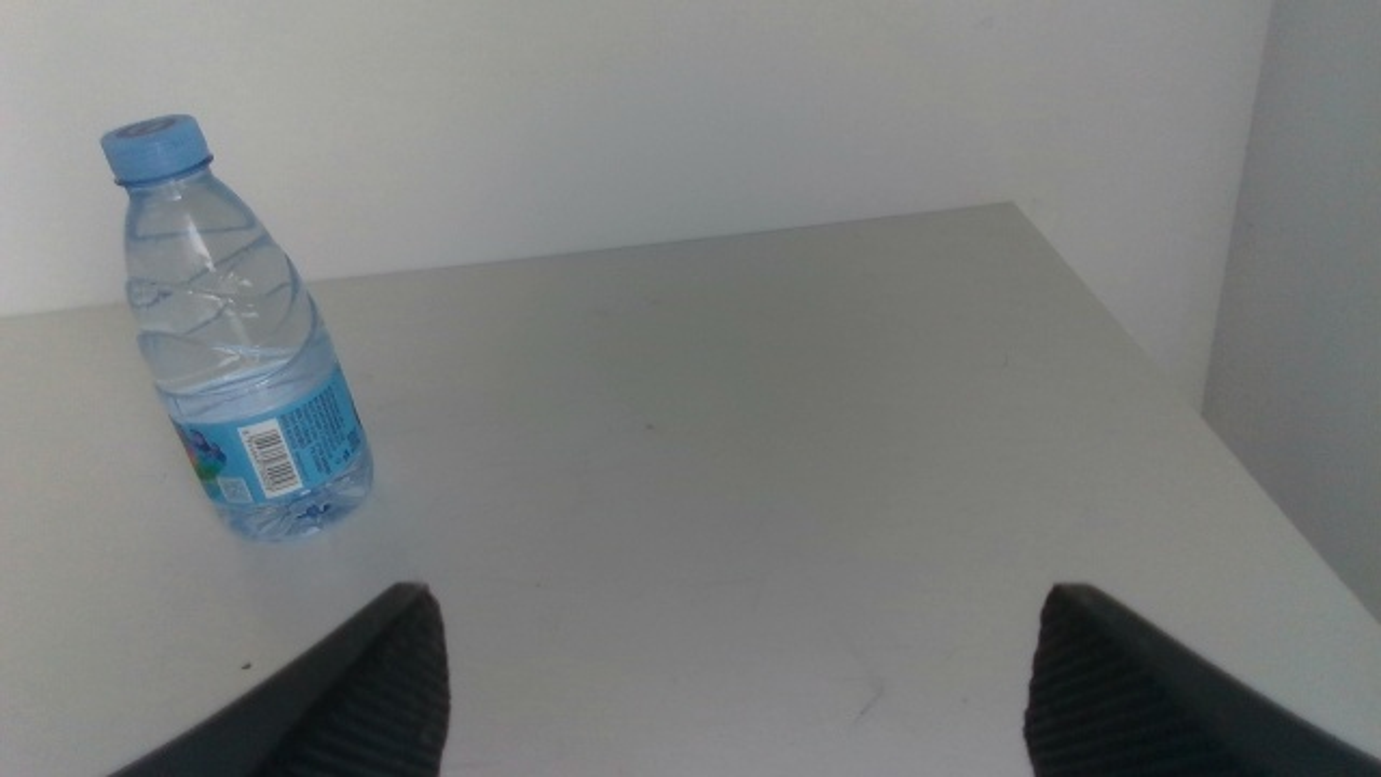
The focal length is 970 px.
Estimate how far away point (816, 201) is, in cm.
61.6
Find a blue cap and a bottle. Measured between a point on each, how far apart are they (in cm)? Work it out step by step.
Blue cap: pixel (156, 150), depth: about 33.0 cm
Bottle: pixel (238, 348), depth: about 35.7 cm
Offset across the image: about 6.7 cm
Depth offset = 35.7 - 33.0 = 2.7 cm
Total distance = sqrt(offset across the image^2 + depth offset^2) = sqrt(6.7^2 + 2.7^2) = 7.2 cm
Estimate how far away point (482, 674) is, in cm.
32.6
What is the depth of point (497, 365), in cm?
50.8
